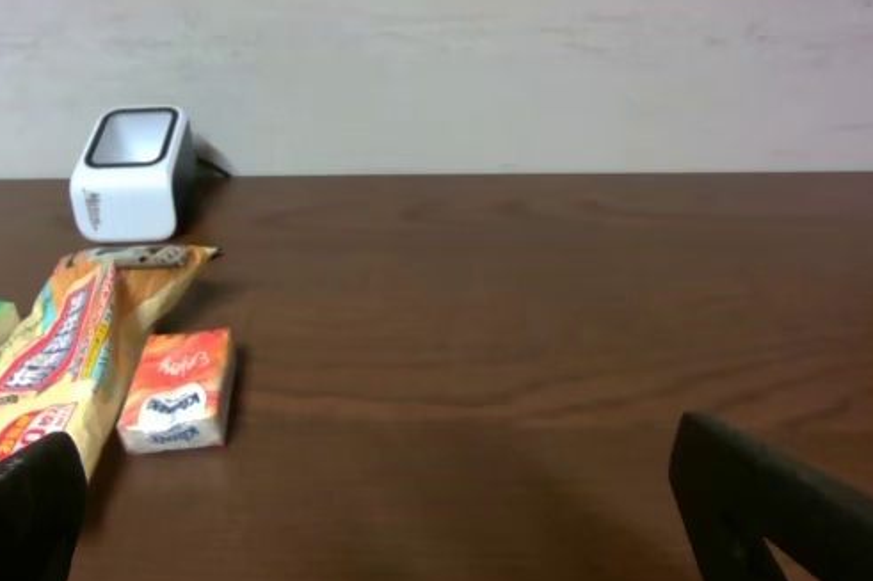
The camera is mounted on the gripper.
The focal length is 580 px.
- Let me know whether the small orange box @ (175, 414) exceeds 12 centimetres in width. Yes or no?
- no
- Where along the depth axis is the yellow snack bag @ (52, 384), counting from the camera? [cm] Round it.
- 30 centimetres
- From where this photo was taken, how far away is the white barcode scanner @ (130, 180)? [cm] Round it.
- 47 centimetres
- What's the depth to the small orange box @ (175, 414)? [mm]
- 289 millimetres
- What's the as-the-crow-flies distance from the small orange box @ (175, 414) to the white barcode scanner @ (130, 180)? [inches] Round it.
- 10 inches
